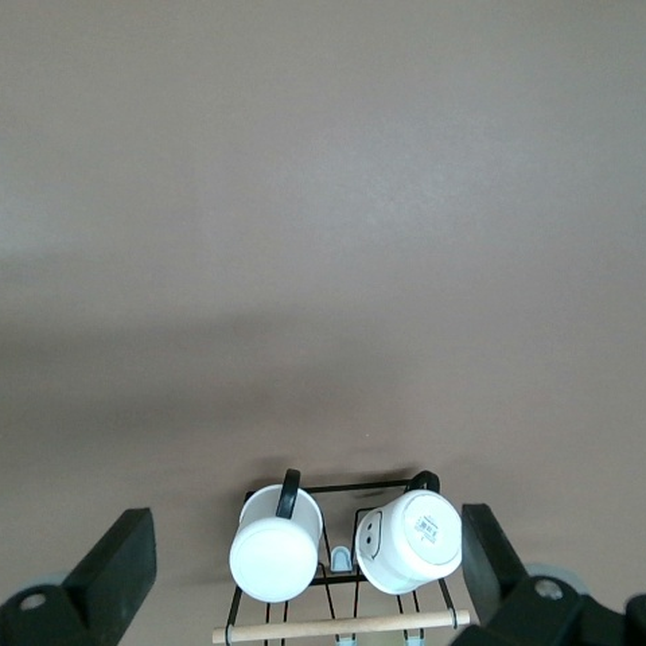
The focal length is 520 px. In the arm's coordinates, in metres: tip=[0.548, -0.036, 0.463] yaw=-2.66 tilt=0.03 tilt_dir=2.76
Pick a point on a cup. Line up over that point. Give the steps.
Cup: at (273, 552)
Going straight down, the gripper lands at: (322, 321)
Gap right in the picture ≈ -0.049 m
Gap up in the picture ≈ -0.207 m
Picture right, in the arm's axes = (cos(yaw), sin(yaw)) = (cos(-2.66), sin(-2.66)) = (-0.886, -0.463)
Picture up, in the arm's axes = (-sin(yaw), cos(yaw)) = (0.463, -0.886)
Move = gap right × picture right + gap up × picture up = -0.049 × (-0.886, -0.463) + (-0.207) × (0.463, -0.886) = (-0.052, 0.206) m
New position = tip + move = (0.548, -0.036) + (-0.052, 0.206) = (0.496, 0.170) m
Distance to move = √((-0.052)² + 0.206²) = 0.212 m
Lined up already (within 0.02 m)? 0.212 ≥ 0.02, so no
